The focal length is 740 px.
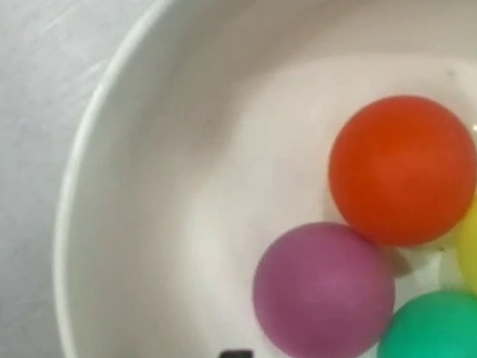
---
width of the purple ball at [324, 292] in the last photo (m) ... 0.038
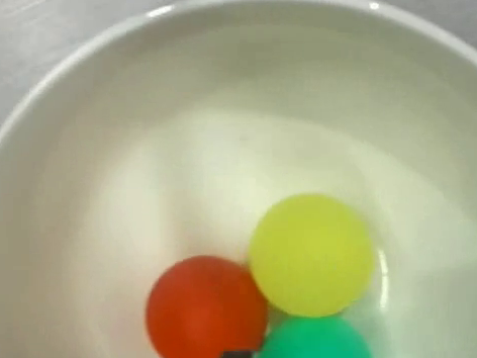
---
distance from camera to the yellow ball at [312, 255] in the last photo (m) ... 0.227
